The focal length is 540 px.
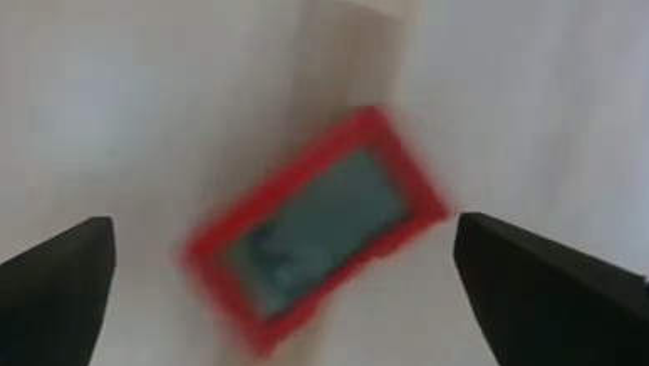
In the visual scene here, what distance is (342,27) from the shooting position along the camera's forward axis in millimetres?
149

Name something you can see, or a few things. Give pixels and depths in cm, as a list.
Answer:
- red block (316, 227): 15.1 cm

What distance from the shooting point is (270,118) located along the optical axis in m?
0.147

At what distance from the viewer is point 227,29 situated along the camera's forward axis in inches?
5.57

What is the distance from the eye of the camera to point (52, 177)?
0.134 meters

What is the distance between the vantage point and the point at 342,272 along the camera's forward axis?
153mm

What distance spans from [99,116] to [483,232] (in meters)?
0.097

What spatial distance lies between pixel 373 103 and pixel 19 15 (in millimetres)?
97

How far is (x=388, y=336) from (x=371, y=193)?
41 millimetres

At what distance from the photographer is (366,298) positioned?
15.9cm

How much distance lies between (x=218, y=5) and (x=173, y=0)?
0.012 metres

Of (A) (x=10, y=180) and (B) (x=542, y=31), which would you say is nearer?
(A) (x=10, y=180)

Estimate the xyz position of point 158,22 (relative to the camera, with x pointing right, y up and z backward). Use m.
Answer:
(-0.044, 0.042, -0.137)

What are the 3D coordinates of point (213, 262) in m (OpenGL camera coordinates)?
(-0.030, -0.021, -0.145)

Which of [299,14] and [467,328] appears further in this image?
[467,328]

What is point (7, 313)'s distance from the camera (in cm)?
6.3

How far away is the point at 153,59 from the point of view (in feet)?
0.451
